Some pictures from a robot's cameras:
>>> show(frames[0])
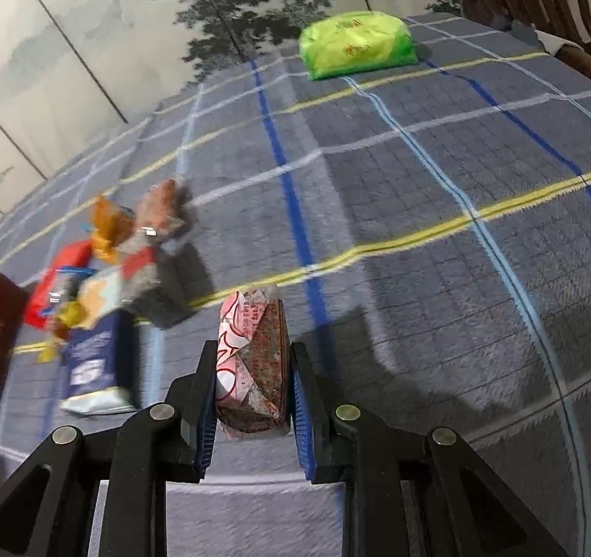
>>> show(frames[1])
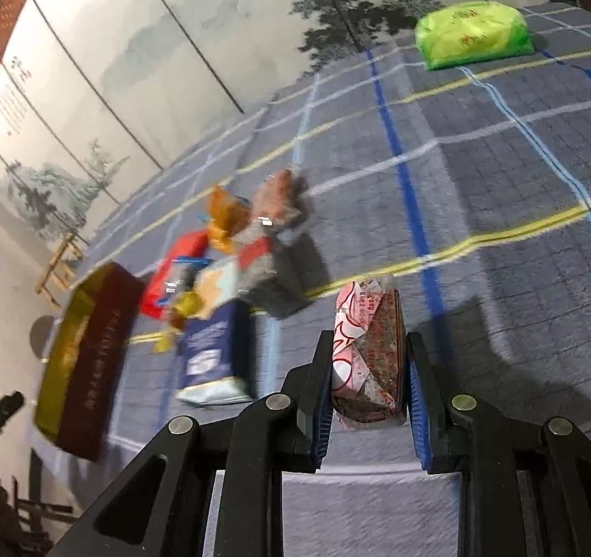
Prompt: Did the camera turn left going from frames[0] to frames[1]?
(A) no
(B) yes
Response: B

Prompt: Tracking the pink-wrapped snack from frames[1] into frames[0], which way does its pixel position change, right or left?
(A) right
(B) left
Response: B

